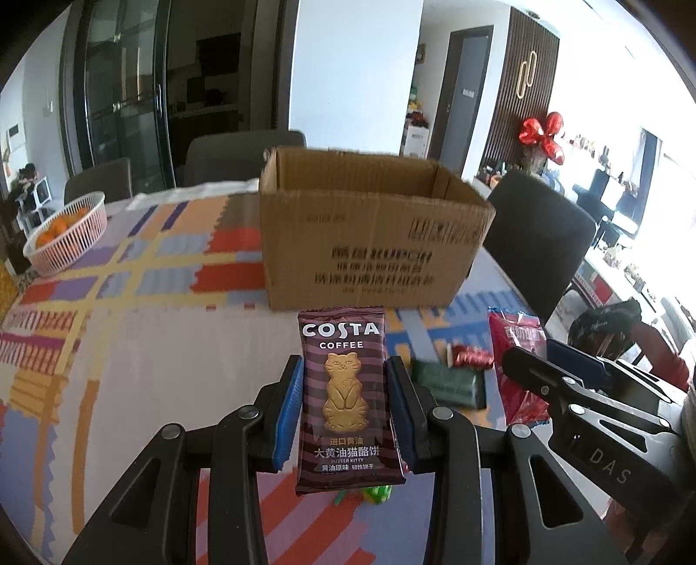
Q: Compare the depth of the brown biscuit packet located at [344, 391] and the open cardboard box located at [374, 235]; which is closer to the camera?
A: the brown biscuit packet
